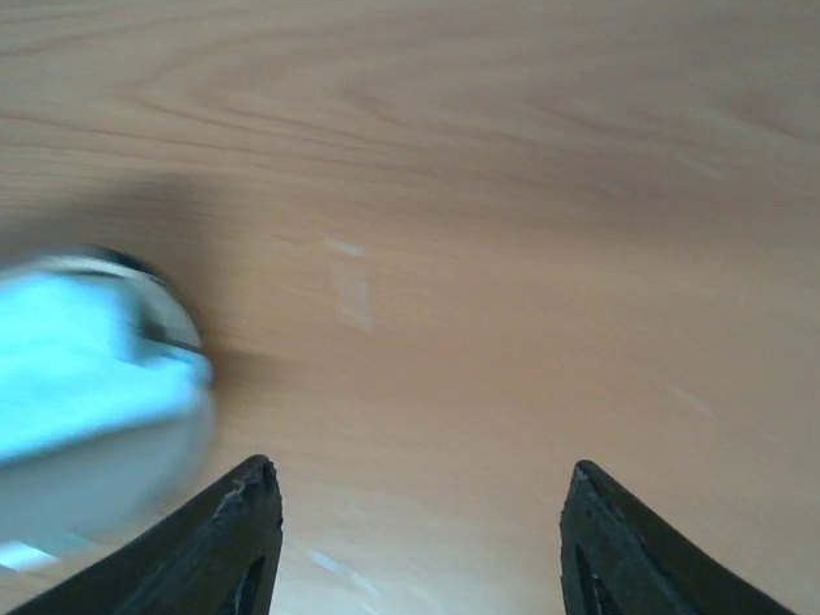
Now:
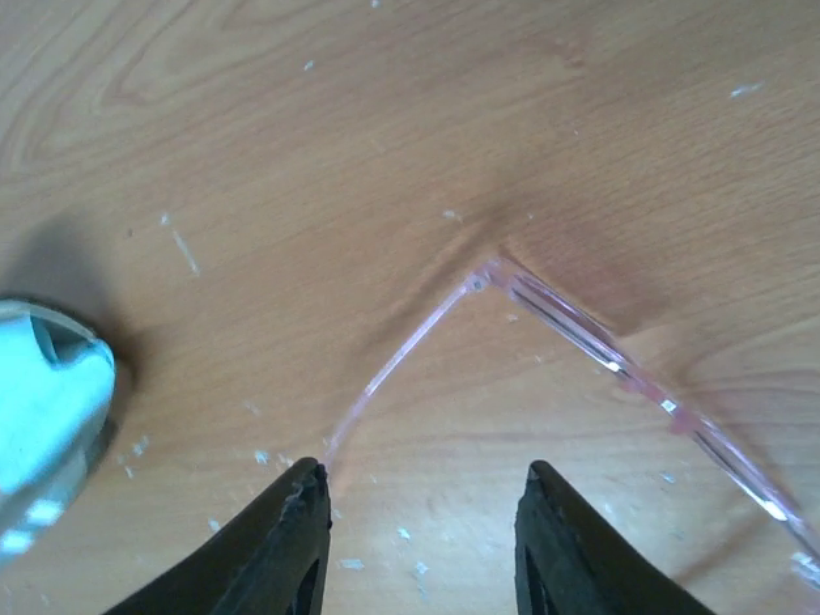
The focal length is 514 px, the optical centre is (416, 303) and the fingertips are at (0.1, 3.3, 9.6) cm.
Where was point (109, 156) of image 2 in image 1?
[300, 146]
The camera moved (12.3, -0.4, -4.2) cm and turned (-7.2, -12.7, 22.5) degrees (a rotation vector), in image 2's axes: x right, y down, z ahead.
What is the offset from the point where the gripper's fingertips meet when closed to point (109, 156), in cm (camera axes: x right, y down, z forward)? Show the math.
Same point in image 1: (300, 146)
Lens distortion: small
With the camera's turn undone = (300, 146) rotated by (7.2, 12.7, -22.5) degrees = (347, 117)
Shift in x = 347 - 109 = 238 px
Pixels from centre = 347 - 416 = -69 px
Depth = (focal length × move right - pixels from centre × move ahead) / shift = (514 × 12.3 - (-69) × (-4.2)) / 238 = (6322.2 - 289.8) / 238 = 6032.4 / 238 = 25.3 cm
Right of the camera ≈ -15.4 cm
Down from the camera ≈ -7.4 cm
From the fingertips = (right, down, depth) - fingertips = (-15.4, -7.4, 25.3) - (0.1, 3.3, 9.6) = (-15.5, -10.7, 15.7) cm
Is that point where the fingertips would close? no
